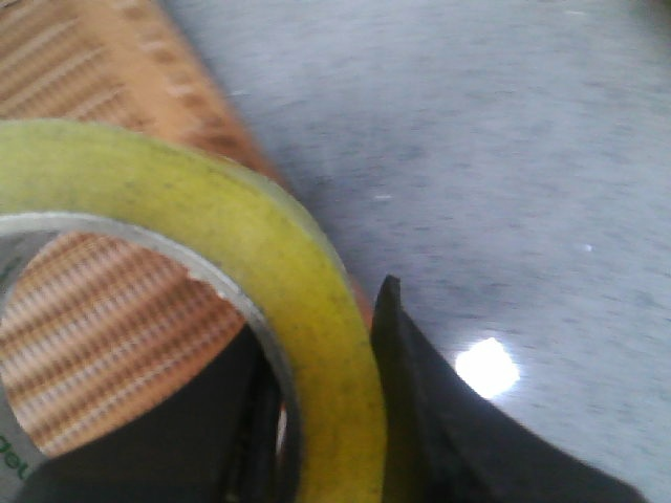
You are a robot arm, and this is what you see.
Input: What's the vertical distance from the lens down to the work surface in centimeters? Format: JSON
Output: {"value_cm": 25.8}
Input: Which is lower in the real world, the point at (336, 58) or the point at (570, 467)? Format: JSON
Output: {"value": "point at (336, 58)"}
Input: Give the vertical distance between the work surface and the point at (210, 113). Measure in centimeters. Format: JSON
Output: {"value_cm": 6.5}
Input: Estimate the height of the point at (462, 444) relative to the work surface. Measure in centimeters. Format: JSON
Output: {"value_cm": 18.7}
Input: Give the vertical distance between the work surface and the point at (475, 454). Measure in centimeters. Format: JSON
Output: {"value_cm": 18.9}
